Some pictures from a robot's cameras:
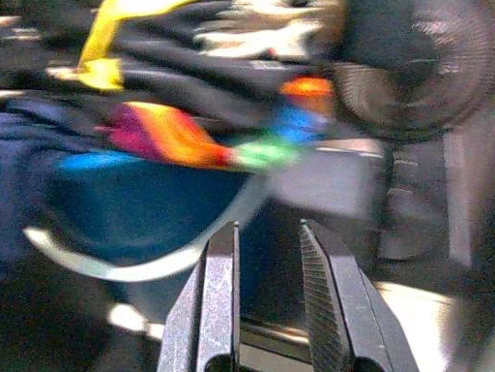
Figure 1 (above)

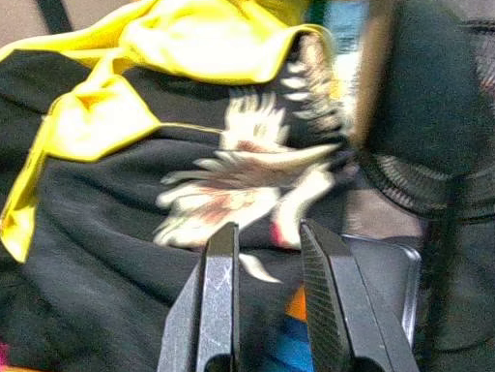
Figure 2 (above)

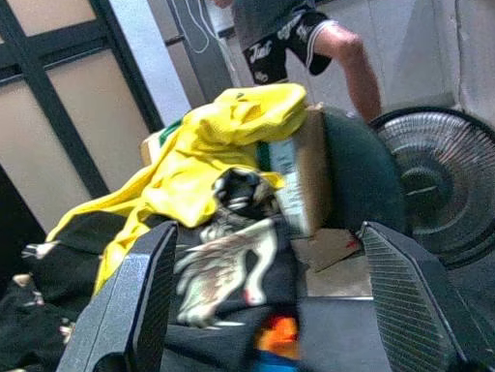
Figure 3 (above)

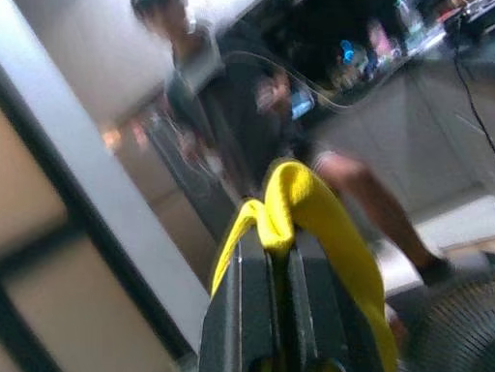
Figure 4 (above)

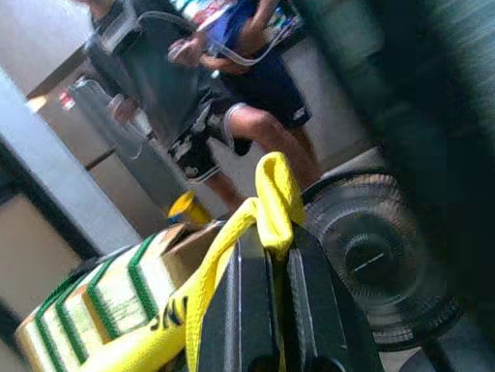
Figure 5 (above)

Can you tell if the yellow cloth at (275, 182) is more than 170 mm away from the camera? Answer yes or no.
no

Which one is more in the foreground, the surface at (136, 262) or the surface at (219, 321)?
The surface at (136, 262) and the surface at (219, 321) differ in depth, and the closer of them is the surface at (219, 321).

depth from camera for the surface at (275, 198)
The z-distance from the camera to the surface at (275, 198) is 99 mm.

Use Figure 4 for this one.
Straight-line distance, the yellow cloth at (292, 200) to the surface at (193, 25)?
Measured in 3D, the distance from the yellow cloth at (292, 200) to the surface at (193, 25) is 1290 mm.

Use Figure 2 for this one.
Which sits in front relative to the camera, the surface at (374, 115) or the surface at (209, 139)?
Between the surface at (209, 139) and the surface at (374, 115), the nearer to the camera turns out to be the surface at (209, 139).

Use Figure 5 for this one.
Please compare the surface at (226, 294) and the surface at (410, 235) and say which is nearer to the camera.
Of the surface at (226, 294) and the surface at (410, 235), nearest the camera position is the surface at (226, 294).

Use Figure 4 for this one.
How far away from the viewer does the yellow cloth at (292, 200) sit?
The range from the camera to the yellow cloth at (292, 200) is 100 mm.

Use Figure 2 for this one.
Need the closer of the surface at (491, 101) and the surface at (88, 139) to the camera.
Depth-wise, of the surface at (491, 101) and the surface at (88, 139), the nearer is the surface at (88, 139).

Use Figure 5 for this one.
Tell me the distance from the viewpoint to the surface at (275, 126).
The camera's distance to the surface at (275, 126) comes out to 1206 mm.

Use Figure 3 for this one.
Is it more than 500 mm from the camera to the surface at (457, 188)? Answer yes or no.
yes

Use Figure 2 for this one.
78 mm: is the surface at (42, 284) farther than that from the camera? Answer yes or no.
yes

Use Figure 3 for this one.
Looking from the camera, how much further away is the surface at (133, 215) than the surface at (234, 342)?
Subtracting the depth of the surface at (234, 342) from that of the surface at (133, 215) gives 151 mm.

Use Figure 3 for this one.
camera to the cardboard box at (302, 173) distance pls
Seen from the camera, the cardboard box at (302, 173) lies at a depth of 457 mm.

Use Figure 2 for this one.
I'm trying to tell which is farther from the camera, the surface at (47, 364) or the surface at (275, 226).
Of the pair the surface at (47, 364) and the surface at (275, 226), the one farther out is the surface at (275, 226).

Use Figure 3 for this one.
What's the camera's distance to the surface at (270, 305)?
The range from the camera to the surface at (270, 305) is 311 mm.

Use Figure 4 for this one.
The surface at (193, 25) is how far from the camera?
The distance from the camera to the surface at (193, 25) is 1264 mm.

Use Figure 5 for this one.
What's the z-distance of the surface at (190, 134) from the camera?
In camera coordinates, the surface at (190, 134) has a depth of 1386 mm.

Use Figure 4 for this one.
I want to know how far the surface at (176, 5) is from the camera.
Relative to the camera, the surface at (176, 5) sits at a depth of 1226 mm.

